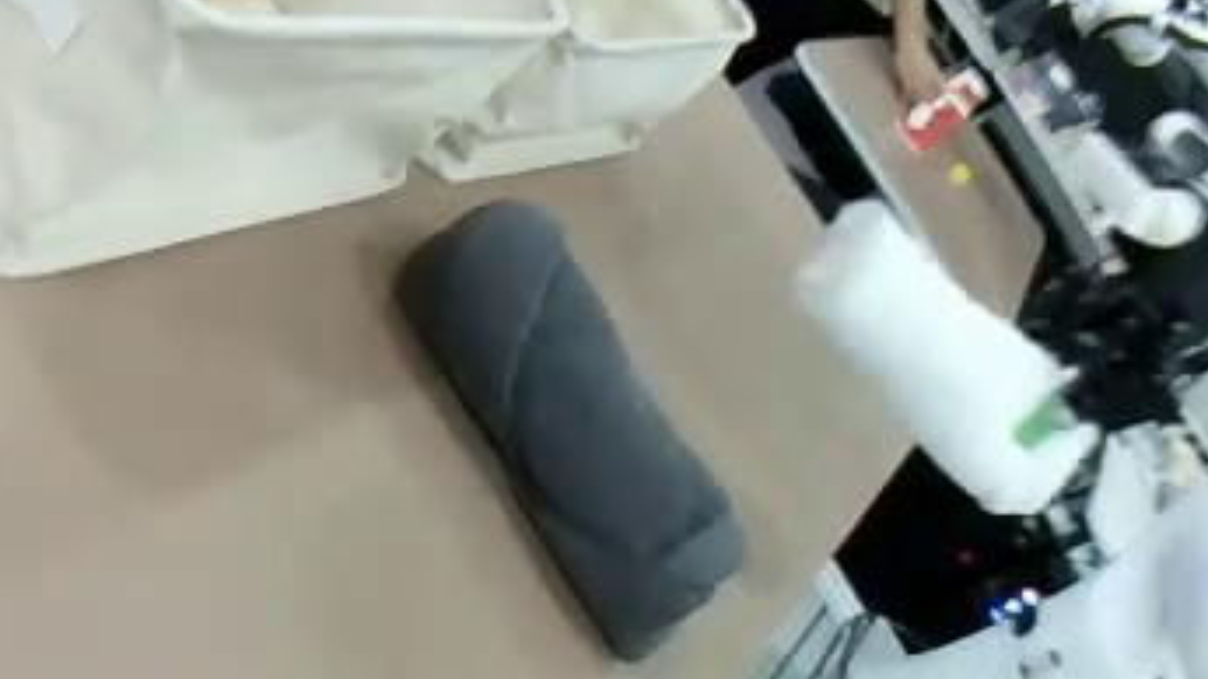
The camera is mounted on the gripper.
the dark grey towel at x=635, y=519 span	206 mm
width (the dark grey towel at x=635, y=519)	72 mm
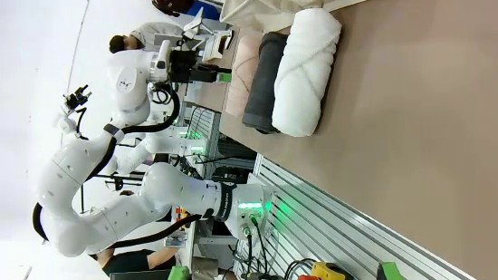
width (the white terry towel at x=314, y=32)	85 mm
